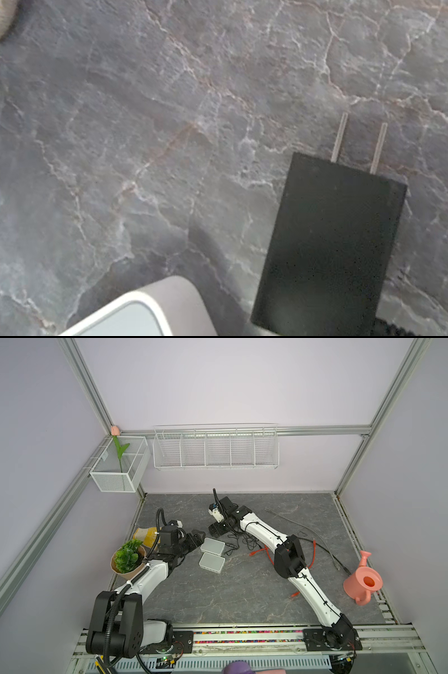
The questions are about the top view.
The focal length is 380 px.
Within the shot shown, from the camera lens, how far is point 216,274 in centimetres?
14.7

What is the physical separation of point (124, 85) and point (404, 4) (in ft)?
0.373

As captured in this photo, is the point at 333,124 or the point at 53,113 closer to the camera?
the point at 333,124

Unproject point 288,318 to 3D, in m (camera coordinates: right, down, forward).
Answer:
(0.019, 0.040, 0.109)

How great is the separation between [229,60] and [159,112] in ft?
0.111

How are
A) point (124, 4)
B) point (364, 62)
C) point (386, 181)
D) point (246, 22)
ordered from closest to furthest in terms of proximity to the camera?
point (386, 181) → point (364, 62) → point (246, 22) → point (124, 4)

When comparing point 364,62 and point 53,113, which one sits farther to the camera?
point 53,113

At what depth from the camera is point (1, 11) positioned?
0.620 ft

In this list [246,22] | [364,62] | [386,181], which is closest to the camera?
[386,181]

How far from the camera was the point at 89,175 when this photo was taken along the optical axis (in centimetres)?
17.3

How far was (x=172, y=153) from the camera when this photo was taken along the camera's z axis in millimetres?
157

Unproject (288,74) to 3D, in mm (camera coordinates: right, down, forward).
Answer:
(24, -32, 138)

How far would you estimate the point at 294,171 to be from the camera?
4.34 inches

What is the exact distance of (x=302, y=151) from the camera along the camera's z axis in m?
0.134

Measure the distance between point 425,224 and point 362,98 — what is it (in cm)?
4.6

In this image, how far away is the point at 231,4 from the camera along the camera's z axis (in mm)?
150

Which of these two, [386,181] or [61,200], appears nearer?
[386,181]

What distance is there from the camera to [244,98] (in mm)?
145

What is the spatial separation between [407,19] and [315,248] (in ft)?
0.263

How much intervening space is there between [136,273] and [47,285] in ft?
0.132

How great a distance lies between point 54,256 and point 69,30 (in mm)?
87

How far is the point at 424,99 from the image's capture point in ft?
0.380

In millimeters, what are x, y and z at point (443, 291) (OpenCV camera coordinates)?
(71, 38, 111)
